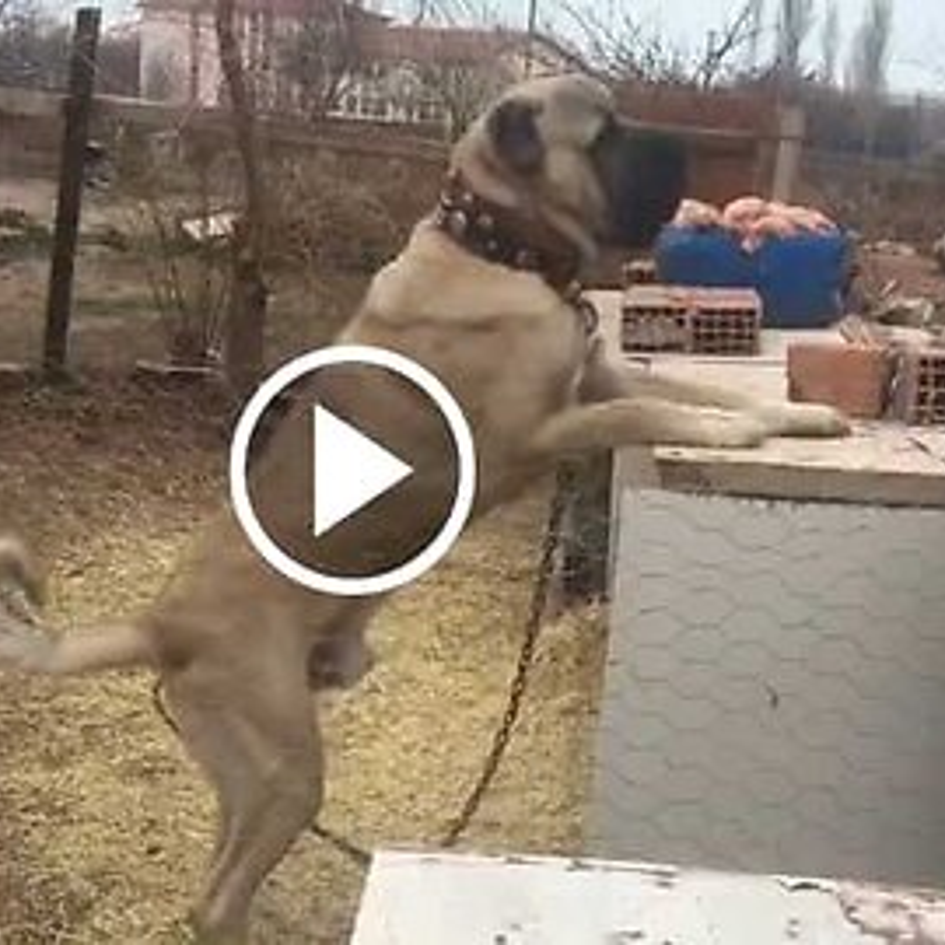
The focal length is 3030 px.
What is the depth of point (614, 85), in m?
4.790
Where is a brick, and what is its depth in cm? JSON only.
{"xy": [691, 320], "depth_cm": 499.9}
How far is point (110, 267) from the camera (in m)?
5.021
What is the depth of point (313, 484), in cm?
484.8
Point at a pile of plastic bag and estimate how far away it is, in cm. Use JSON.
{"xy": [754, 218], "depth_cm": 484.3}
